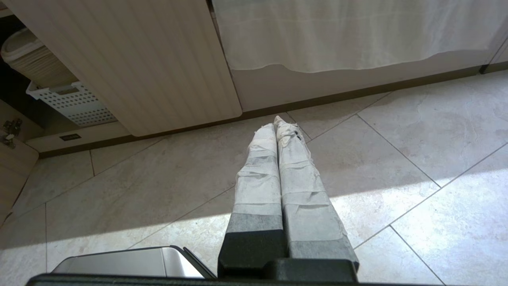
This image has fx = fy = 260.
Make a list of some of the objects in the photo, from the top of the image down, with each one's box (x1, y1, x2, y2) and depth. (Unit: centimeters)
- white curtain: [213, 0, 508, 73]; 67.2 cm
- beige cabinet door: [3, 0, 242, 136]; 70.3 cm
- beige lidded container: [1, 28, 79, 88]; 73.3 cm
- white plastic basket: [26, 81, 117, 127]; 86.9 cm
- beige cabinet door: [0, 138, 38, 225]; 89.3 cm

